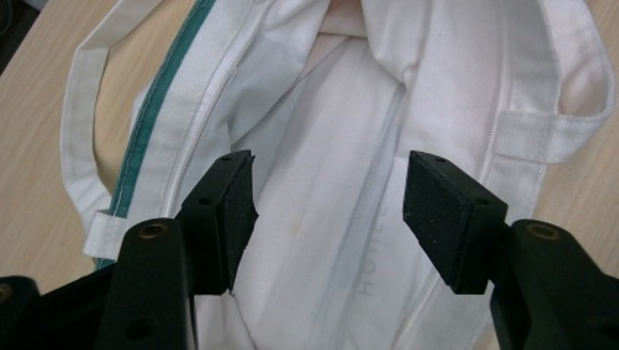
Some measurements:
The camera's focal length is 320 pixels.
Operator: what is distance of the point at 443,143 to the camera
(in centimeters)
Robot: Depth: 18.7 centimeters.
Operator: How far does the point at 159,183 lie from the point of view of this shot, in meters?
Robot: That's 0.184 meters.
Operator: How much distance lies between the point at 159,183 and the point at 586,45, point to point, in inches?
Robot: Straight line: 9.8 inches.
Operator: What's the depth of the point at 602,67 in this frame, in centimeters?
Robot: Looks like 15.8 centimeters.
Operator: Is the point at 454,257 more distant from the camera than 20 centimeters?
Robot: No.
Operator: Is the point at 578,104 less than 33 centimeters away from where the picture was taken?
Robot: Yes.
